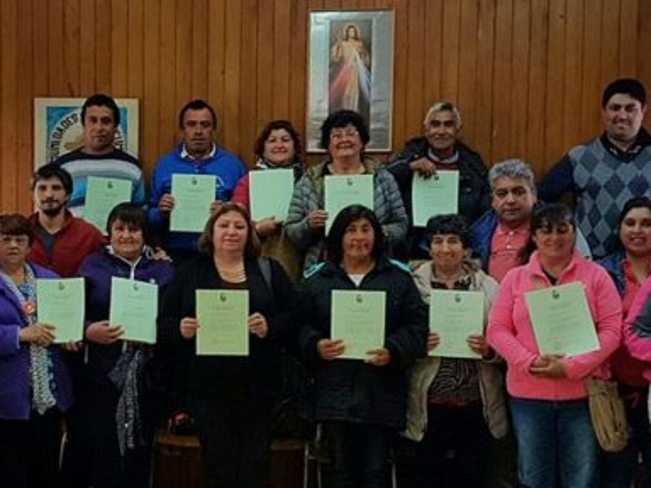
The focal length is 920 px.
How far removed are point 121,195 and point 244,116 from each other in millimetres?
1072

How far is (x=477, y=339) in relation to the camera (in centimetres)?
409

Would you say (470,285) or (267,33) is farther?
(267,33)

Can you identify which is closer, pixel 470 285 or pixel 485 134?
pixel 470 285

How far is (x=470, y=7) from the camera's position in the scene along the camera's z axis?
5.74 meters

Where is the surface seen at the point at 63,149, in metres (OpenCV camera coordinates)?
(-1.64, -0.59, 5.71)

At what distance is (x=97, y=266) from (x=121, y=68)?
6.34 ft

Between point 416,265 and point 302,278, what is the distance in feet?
1.81

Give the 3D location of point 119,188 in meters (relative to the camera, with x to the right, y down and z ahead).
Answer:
(-1.14, -0.30, 5.05)

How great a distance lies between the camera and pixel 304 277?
14.8 feet

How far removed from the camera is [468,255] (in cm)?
434

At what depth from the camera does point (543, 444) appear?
3.88 metres

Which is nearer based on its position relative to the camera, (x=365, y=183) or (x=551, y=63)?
(x=365, y=183)

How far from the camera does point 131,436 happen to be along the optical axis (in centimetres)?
422

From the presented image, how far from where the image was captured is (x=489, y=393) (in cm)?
417

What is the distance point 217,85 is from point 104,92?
2.34ft

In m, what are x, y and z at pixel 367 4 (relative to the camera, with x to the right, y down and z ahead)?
(0.25, -1.45, 5.75)

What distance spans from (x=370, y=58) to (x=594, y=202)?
165cm

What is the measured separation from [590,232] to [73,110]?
315cm

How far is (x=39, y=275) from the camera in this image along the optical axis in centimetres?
428

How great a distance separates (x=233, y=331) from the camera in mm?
4005
